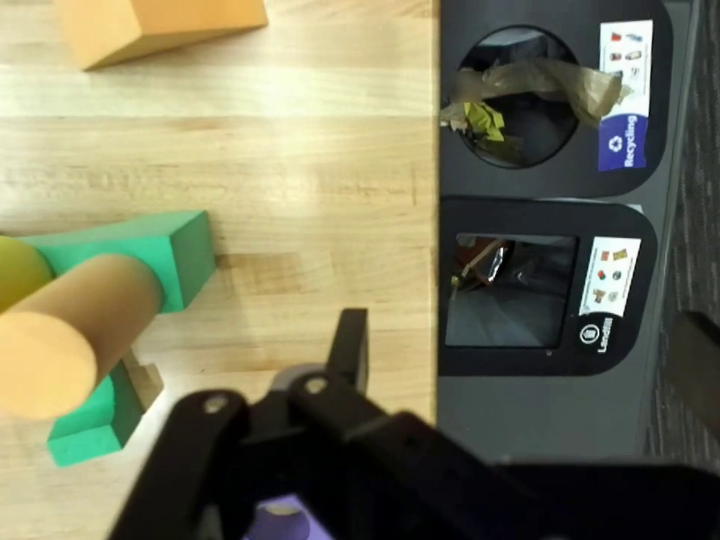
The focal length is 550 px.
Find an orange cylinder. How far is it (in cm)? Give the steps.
Location: (46, 349)
Opposite edges: (38, 290), (99, 381)
Apparent size = √((99 - 38)² + (381 - 290)²) = 110 px
Real size ≈ 3.8 cm
Distance from the camera = focal length × real size / apparent size = 550 × 3.8 / 110 = 19.0 cm
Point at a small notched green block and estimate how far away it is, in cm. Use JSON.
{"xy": [93, 430], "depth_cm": 30.7}
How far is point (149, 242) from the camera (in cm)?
24.8
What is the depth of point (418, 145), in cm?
32.9
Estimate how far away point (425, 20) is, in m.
0.311
